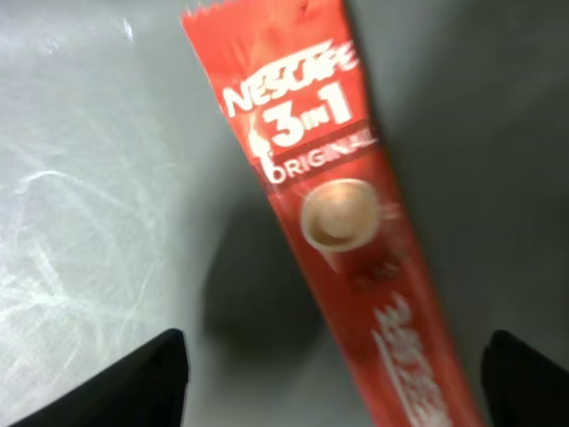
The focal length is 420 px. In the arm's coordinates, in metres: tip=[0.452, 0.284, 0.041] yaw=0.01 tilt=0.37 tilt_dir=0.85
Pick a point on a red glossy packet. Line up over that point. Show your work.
Red glossy packet: at (270, 38)
Going straight down, the gripper lands at: (315, 327)
Offset right in the image: about -0.011 m
Offset up in the image: about 0.069 m
Image right, in the arm's axes = (cos(yaw), sin(yaw)) = (cos(0.01), sin(0.01)) = (1.000, 0.010)
Image up, in the arm's axes = (-sin(yaw), cos(yaw)) = (-0.010, 1.000)
Move = offset right * image right + offset up * image up = -0.011 * (1.000, 0.010) + 0.069 * (-0.010, 1.000) = (-0.012, 0.069) m
Target = tip + move = (0.452, 0.284) + (-0.012, 0.069) = (0.440, 0.353) m
Length of the move = sqrt((-0.012)^2 + 0.069^2) = 0.070 m
Lined up before the move (within 0.02 m)? 0.070 >= 0.02, so no
